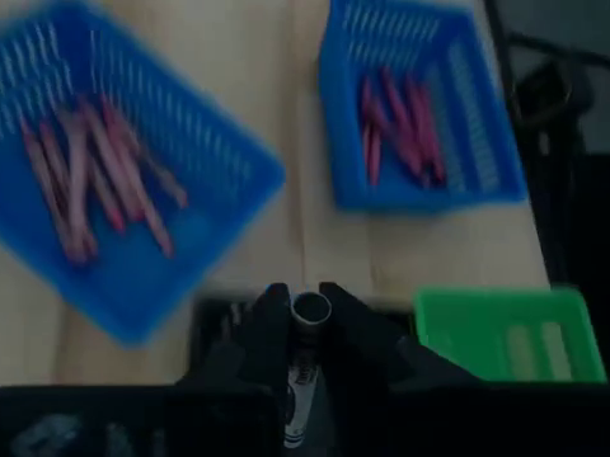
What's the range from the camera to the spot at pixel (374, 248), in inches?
11.2in
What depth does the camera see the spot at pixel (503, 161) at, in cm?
27.6cm
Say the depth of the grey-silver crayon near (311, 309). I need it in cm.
9.0cm
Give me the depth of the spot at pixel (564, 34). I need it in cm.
197.6cm
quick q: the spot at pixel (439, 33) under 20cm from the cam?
no
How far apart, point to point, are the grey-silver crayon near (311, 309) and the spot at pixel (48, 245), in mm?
183mm
